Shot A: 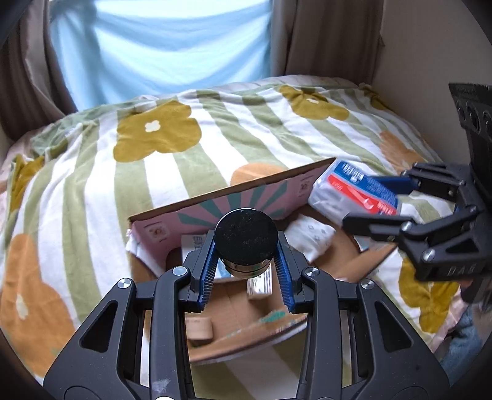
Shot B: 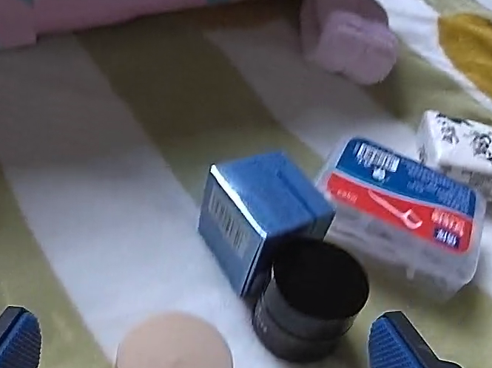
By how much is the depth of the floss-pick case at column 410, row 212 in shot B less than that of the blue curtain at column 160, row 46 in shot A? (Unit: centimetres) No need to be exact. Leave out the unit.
45
